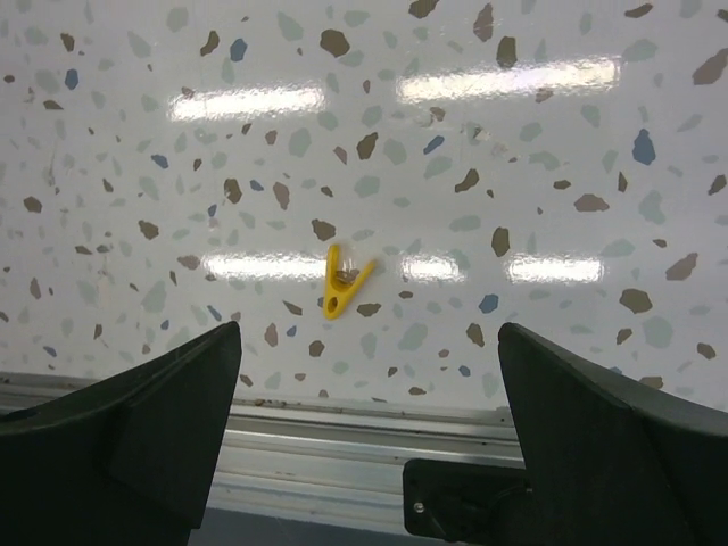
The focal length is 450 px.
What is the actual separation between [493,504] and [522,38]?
0.330m

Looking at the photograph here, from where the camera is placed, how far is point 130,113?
34.4 cm

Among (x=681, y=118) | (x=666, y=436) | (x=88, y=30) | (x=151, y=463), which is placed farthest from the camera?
(x=88, y=30)

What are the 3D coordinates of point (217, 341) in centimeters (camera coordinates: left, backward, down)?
(4.4, -12.7, 1.8)

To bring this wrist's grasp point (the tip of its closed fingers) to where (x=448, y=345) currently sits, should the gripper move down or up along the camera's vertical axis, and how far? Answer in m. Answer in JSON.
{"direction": "down", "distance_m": 0.031}

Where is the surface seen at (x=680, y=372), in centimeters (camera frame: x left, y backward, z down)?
(-21.3, -30.6, 6.4)

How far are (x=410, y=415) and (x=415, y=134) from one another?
0.709ft

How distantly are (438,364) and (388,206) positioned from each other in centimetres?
12.6

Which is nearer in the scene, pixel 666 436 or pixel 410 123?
pixel 666 436

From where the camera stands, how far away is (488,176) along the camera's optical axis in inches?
11.82

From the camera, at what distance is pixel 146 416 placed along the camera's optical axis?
88 mm

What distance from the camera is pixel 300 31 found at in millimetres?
301

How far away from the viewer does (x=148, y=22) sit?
0.322 metres

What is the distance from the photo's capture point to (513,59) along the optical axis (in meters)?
0.278

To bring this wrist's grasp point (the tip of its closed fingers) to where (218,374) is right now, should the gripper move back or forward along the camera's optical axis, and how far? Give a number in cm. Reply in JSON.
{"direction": "back", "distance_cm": 2.1}

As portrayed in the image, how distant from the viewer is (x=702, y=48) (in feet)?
0.839

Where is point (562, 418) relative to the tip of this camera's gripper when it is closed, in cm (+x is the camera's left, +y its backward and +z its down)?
(-4.4, 5.0, 1.3)

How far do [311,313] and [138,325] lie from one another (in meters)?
0.167

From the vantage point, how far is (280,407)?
387 mm

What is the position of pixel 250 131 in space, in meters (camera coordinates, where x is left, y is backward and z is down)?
(0.090, -0.327, -0.109)

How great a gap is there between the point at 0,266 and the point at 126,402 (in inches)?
17.77

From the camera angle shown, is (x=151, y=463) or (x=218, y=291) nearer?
(x=151, y=463)

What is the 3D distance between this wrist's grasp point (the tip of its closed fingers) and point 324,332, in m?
0.214

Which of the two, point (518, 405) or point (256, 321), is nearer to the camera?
point (518, 405)

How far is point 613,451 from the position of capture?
0.258ft

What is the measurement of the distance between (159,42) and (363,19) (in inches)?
6.05

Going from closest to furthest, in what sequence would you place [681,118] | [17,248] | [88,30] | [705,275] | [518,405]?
[518,405]
[681,118]
[705,275]
[88,30]
[17,248]
